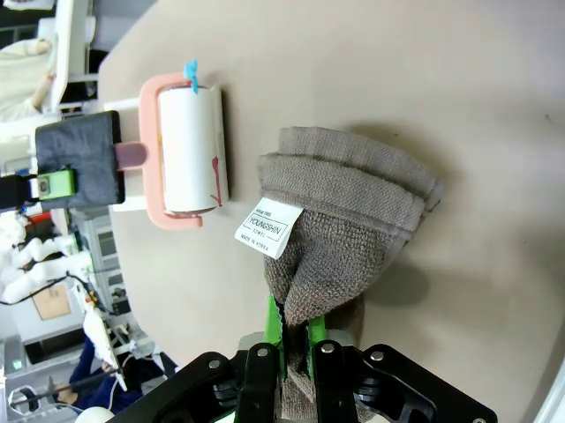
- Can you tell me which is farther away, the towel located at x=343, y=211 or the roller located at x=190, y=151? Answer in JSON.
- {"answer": "roller"}
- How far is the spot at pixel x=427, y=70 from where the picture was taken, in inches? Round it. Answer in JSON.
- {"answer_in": 6}
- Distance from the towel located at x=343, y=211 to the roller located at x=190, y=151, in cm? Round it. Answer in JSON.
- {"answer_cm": 17}
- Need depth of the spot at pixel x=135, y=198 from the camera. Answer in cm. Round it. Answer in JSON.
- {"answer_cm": 28}
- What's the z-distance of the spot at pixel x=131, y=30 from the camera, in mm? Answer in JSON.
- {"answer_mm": 409}
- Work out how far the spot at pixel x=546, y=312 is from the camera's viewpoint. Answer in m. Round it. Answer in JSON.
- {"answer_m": 0.12}
